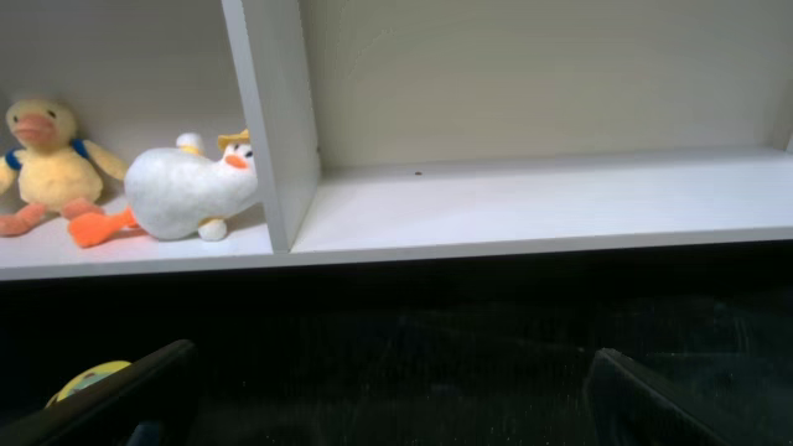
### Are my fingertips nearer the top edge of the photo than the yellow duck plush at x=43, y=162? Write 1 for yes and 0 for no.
0.

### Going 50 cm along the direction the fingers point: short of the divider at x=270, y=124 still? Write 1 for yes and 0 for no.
0

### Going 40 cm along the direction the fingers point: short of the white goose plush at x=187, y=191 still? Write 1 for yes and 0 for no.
0

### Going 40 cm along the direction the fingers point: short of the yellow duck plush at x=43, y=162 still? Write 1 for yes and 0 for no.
0

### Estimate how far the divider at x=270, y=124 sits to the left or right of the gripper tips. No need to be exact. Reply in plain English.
The left/right gap between the gripper fingers and the divider at x=270, y=124 measures 9 cm to the left.

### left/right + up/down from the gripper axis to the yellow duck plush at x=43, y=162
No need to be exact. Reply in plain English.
Aligning the claw with the yellow duck plush at x=43, y=162 in the gripper's frame takes 33 cm to the left and 5 cm down.

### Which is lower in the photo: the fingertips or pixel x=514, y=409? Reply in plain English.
Pixel x=514, y=409 is lower in the photo.

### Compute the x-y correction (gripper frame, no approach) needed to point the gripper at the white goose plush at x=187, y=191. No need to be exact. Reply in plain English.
To line the gripper up with the white goose plush at x=187, y=191 in its own frame, it should move 16 cm to the left and 5 cm down.

